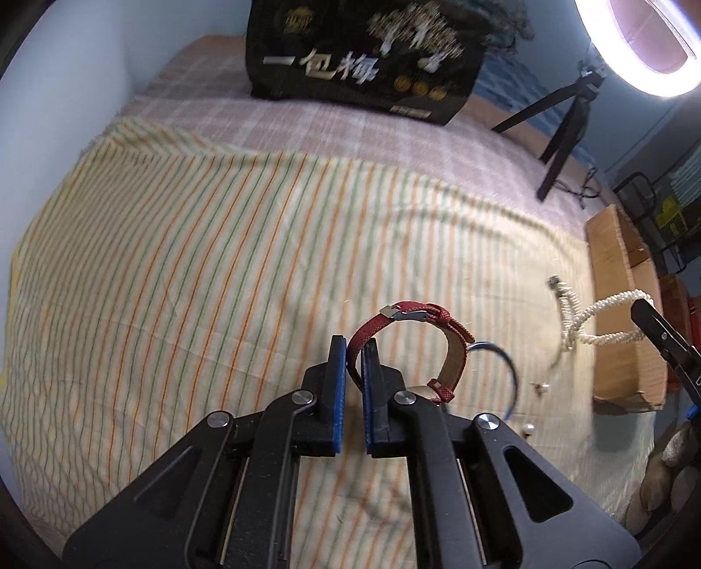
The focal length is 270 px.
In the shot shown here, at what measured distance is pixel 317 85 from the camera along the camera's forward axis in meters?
0.217

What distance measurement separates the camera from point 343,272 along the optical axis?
0.554ft

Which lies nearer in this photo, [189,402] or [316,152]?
[189,402]

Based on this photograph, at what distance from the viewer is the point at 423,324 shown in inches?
6.64

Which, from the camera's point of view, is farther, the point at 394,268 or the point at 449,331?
the point at 394,268

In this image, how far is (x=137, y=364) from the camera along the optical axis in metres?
0.116

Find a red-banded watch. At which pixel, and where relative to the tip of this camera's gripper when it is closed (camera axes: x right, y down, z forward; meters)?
(413, 315), offset (0.029, -0.017, -0.010)

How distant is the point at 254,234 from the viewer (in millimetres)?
164

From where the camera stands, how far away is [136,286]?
5.16 inches

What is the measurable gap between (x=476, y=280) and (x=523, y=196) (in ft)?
0.505

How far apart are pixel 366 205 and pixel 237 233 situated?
0.092 m

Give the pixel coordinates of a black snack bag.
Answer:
(363, 57)

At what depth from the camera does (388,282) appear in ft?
0.570

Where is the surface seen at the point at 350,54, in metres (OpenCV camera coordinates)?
(-0.001, -0.209, 0.190)

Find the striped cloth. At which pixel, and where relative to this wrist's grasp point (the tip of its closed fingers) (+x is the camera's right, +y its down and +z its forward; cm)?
(175,272), offset (-10.8, -3.7, 1.1)

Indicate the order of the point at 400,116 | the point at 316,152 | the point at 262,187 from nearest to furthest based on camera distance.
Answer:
the point at 262,187
the point at 316,152
the point at 400,116

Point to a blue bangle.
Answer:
(503, 363)

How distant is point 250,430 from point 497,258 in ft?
0.705

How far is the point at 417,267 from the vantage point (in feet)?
0.601

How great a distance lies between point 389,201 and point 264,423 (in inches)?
6.84

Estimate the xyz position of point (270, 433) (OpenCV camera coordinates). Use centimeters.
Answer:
(-2.2, 4.2, 6.2)
